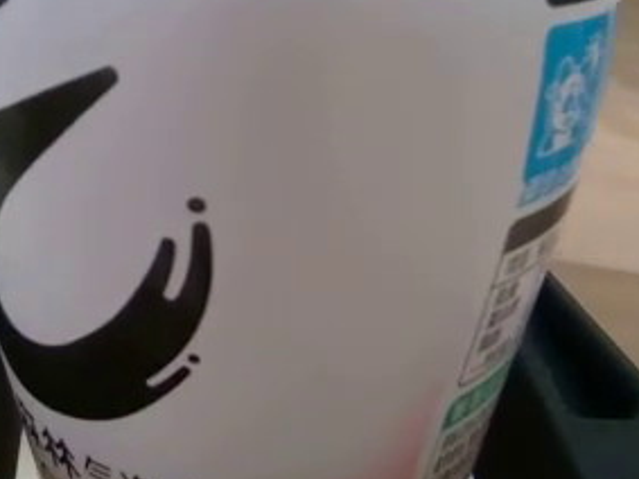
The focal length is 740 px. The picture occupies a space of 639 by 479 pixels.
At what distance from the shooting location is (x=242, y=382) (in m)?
0.067

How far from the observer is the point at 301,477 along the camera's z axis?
7.5cm

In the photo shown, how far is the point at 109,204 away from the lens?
0.194ft

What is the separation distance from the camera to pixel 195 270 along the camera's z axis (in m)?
0.061

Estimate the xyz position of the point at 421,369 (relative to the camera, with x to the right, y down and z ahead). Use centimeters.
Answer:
(0.9, 1.2, 7.2)

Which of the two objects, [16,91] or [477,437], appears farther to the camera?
[477,437]

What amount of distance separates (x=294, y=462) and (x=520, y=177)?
0.034 m

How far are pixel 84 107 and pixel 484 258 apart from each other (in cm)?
3.7

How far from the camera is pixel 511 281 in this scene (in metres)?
0.074

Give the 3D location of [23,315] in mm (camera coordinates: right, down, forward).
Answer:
(-28, 7, 68)

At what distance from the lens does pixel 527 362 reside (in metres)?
0.094

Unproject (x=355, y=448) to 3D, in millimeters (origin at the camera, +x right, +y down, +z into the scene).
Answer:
(3, 20, 75)

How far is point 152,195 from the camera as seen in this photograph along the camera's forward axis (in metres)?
0.058

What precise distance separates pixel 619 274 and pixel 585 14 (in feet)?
1.253

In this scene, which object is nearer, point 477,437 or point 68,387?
point 68,387

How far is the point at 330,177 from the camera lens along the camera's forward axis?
2.31 inches

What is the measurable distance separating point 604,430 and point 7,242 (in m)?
0.065

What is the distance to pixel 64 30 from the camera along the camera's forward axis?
5.3 centimetres

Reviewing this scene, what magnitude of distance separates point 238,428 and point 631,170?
0.371 m
